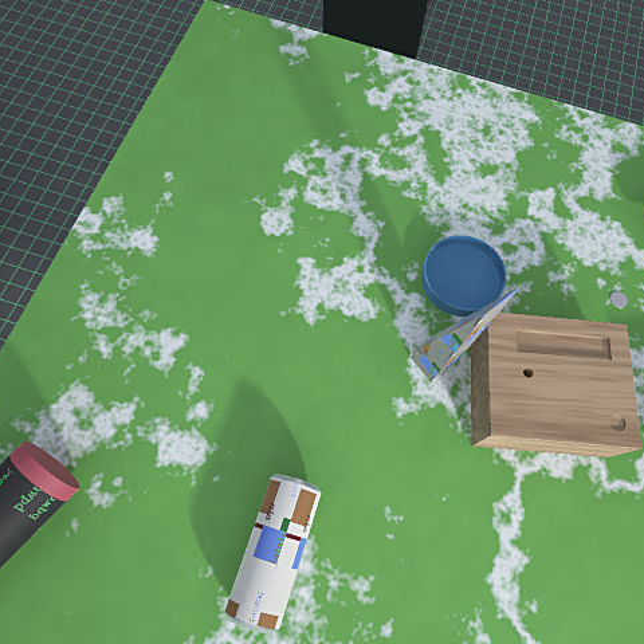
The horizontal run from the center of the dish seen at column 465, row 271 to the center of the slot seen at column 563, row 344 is 0.137 metres.
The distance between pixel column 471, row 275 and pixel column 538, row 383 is 0.170 metres.
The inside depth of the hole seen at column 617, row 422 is 0.003 metres.
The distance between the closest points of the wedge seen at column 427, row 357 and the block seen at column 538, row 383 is 0.017 metres.
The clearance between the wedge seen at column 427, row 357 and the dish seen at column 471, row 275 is 0.034 metres.
